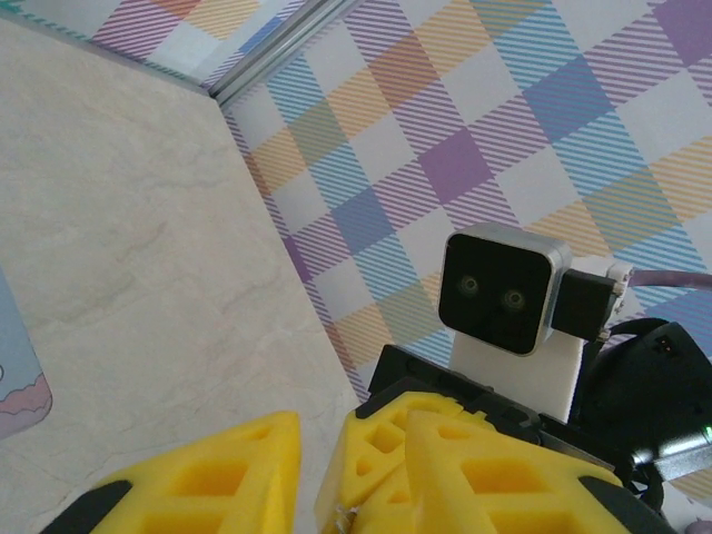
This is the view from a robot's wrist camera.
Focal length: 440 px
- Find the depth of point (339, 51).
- 73.9cm
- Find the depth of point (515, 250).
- 15.8cm
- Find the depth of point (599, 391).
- 21.4cm
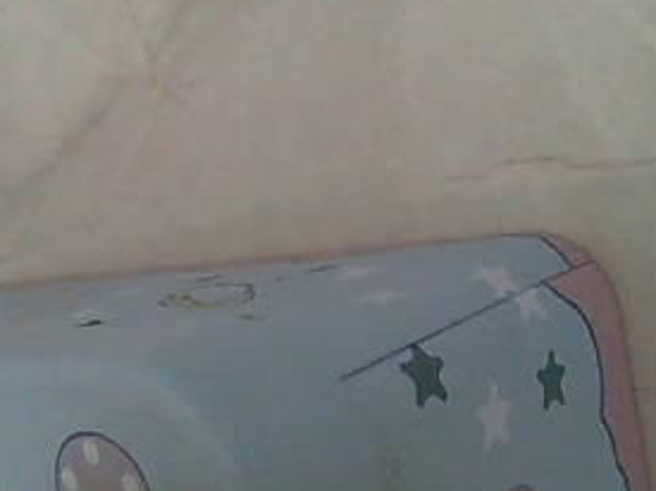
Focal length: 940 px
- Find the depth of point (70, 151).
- 20.3cm
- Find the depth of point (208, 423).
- 8.1cm
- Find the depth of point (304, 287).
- 12.3cm
